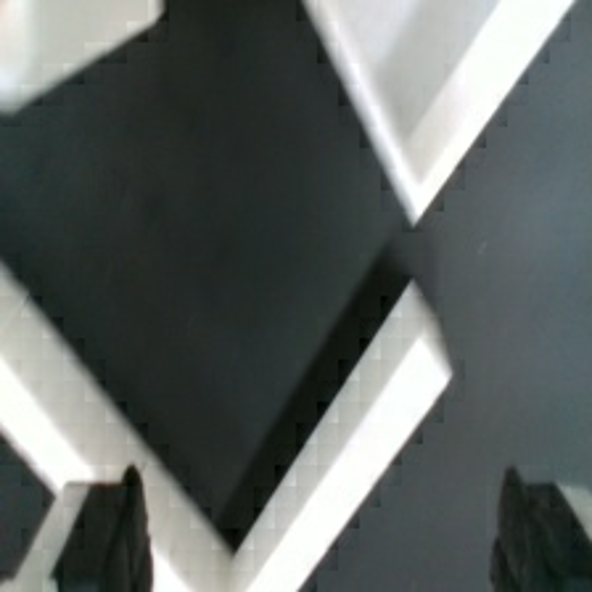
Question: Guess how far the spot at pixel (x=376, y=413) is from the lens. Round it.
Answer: Approximately 21 cm

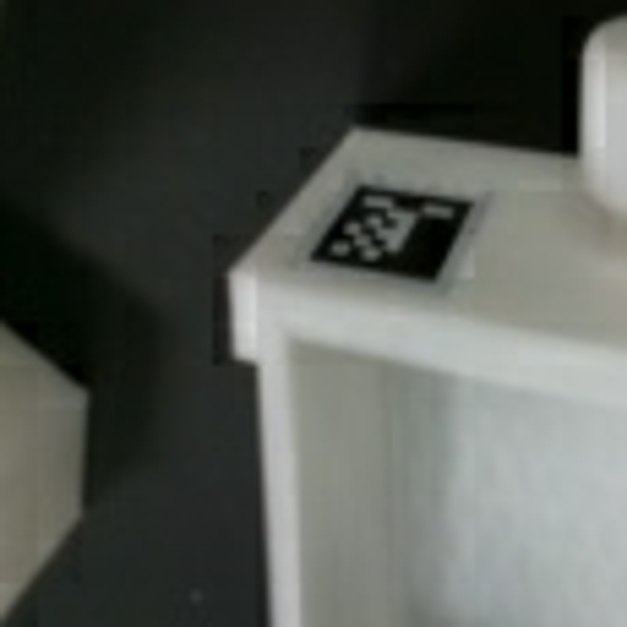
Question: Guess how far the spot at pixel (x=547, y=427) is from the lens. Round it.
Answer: Approximately 15 cm

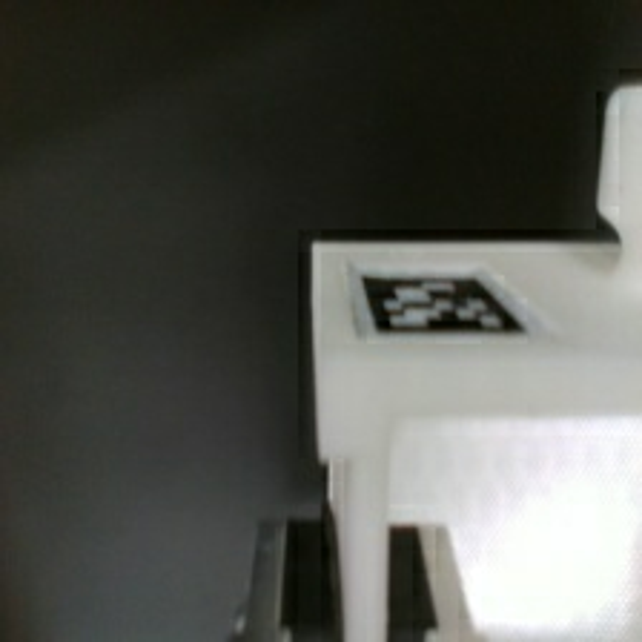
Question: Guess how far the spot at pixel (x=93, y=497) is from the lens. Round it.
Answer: Approximately 13 cm

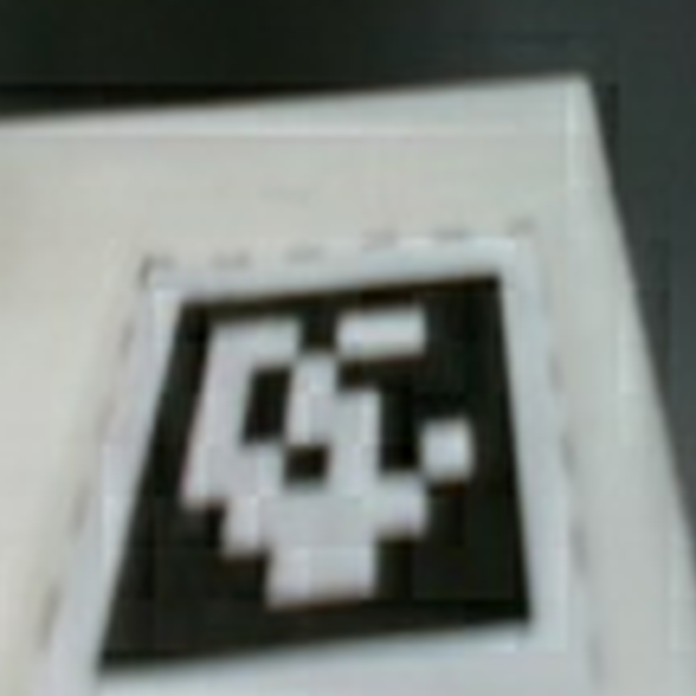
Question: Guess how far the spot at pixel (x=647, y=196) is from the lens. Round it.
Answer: Approximately 14 cm

